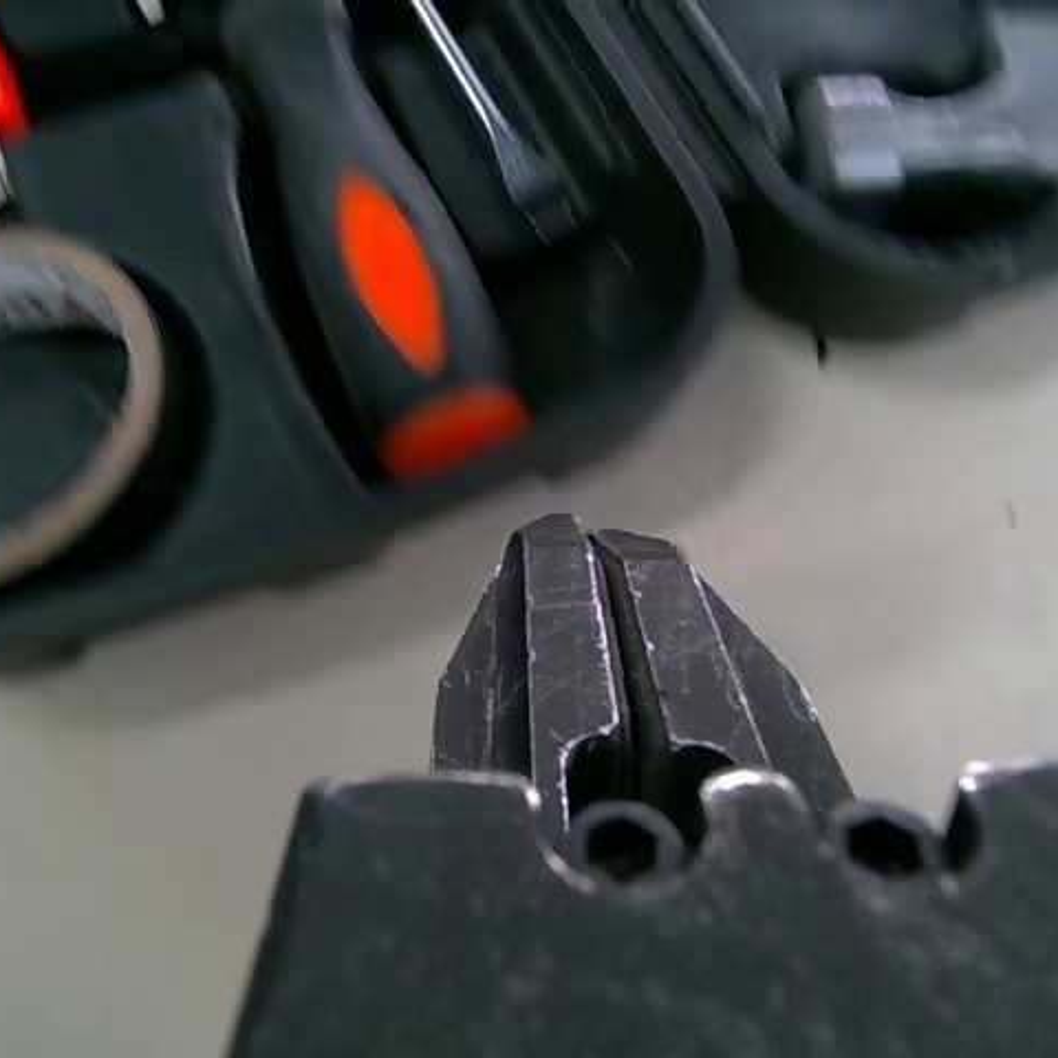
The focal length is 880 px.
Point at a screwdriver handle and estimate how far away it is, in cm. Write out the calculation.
Pixel: (393, 289)
Edge pixels: (295, 256), (435, 196)
Apparent span = √((435 − 295)² + (256 − 196)²) = 152 px
Real span ≈ 2.3 cm
Depth = focal length × real span / apparent span = 880 × 2.3 / 152 = 13.3 cm
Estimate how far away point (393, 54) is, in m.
0.149
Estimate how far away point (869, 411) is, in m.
0.144
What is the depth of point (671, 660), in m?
0.071
